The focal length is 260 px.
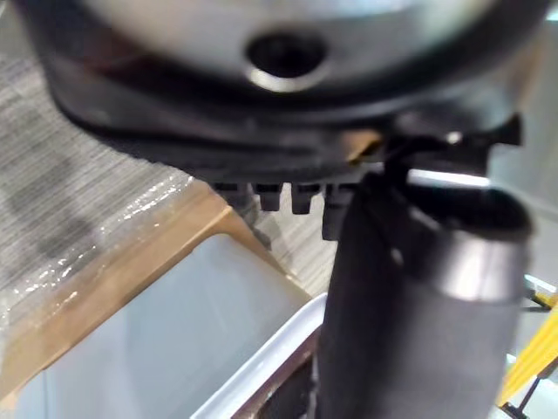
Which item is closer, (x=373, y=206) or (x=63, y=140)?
(x=373, y=206)

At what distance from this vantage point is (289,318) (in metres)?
0.34

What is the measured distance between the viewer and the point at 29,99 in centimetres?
44.2

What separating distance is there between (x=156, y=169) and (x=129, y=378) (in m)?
0.43

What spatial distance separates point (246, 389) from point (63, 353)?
418 mm

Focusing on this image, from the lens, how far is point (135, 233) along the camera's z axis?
62.5cm

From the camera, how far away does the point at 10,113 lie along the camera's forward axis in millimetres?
436

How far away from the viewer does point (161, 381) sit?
1.146 feet

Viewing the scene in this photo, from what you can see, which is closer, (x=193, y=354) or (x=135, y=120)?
(x=135, y=120)

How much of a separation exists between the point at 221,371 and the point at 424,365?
13.14 inches

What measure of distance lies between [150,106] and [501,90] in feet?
0.21

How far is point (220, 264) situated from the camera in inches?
18.44

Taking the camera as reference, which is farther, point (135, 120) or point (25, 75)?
point (25, 75)

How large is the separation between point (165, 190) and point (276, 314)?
1.531ft

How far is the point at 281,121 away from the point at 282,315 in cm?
32.6

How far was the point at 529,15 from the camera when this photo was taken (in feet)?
0.14

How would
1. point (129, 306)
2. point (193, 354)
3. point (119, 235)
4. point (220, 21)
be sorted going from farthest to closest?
point (119, 235) → point (129, 306) → point (193, 354) → point (220, 21)

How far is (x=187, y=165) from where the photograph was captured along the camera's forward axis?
0.06m

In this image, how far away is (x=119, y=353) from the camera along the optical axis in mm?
417

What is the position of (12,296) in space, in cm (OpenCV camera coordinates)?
(-62.2, 16.3, 57.2)

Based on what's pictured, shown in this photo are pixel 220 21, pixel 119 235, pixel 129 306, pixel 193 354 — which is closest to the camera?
pixel 220 21

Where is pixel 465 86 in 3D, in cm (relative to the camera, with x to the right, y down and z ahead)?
(3.1, -2.4, 4.7)

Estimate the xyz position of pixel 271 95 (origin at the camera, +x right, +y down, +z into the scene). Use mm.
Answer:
(-3, -23, 47)
